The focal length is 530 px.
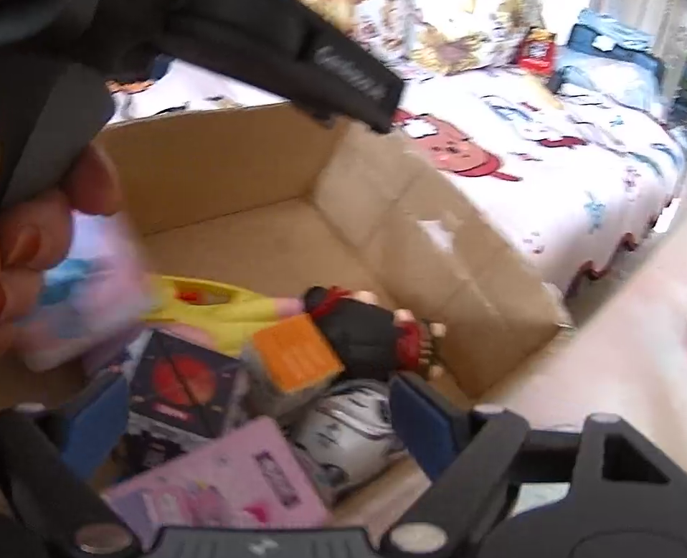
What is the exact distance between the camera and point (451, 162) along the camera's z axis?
2.791ft

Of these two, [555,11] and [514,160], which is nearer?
[514,160]

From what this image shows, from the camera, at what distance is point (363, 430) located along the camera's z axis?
10.09 inches

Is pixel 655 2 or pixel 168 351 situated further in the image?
pixel 655 2

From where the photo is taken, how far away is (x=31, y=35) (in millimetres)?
65

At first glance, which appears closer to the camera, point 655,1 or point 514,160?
point 514,160

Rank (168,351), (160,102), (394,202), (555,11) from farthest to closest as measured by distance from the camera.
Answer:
1. (555,11)
2. (160,102)
3. (394,202)
4. (168,351)

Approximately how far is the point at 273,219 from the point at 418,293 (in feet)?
0.381

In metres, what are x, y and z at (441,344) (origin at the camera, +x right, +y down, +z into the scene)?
(0.065, 0.043, 0.351)

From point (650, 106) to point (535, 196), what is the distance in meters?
1.190

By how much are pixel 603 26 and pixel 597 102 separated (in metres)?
0.456

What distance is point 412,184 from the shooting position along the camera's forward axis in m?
0.349

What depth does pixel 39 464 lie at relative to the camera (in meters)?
0.066

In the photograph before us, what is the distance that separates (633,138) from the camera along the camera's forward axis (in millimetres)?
1415

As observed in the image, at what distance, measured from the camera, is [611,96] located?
157.7cm

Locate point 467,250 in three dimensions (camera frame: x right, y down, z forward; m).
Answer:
(0.079, -0.017, 0.334)

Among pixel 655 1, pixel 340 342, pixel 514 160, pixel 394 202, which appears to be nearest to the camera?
pixel 340 342

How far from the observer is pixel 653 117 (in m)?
1.569

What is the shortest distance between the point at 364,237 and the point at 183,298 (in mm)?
146

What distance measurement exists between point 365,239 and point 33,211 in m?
0.287

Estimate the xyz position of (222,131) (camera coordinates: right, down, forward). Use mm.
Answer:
(-68, -84, 293)

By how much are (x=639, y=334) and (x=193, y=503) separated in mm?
383

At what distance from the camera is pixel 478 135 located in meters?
1.008
